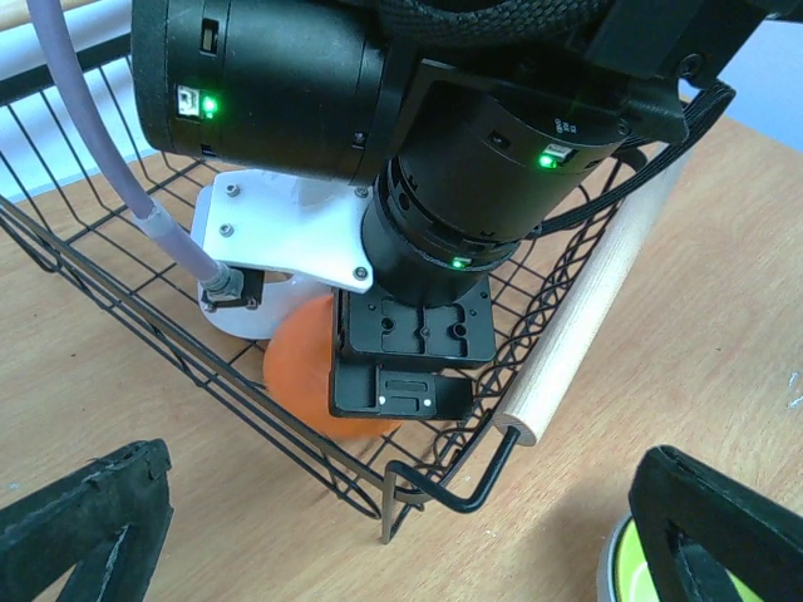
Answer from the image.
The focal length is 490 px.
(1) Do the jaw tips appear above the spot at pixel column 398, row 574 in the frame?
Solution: yes
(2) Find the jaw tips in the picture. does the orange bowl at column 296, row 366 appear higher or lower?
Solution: higher
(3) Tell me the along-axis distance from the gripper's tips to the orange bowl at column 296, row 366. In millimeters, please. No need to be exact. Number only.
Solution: 197
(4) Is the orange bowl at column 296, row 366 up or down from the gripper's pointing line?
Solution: down
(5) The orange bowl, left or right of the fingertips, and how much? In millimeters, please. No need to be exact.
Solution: left by 70
